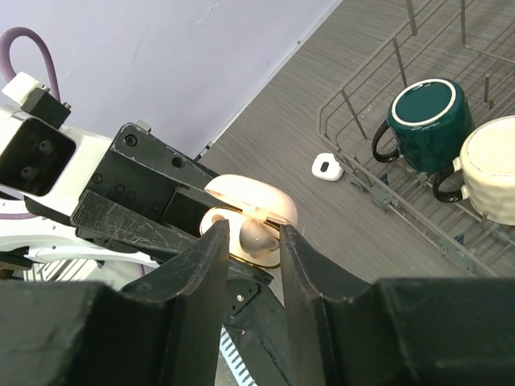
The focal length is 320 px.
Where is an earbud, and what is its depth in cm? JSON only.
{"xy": [256, 241], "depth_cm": 15.3}
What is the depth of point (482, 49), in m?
0.471
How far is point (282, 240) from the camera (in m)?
0.123
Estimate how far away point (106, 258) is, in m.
0.479
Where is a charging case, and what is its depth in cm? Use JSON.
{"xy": [258, 201], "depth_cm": 14.9}
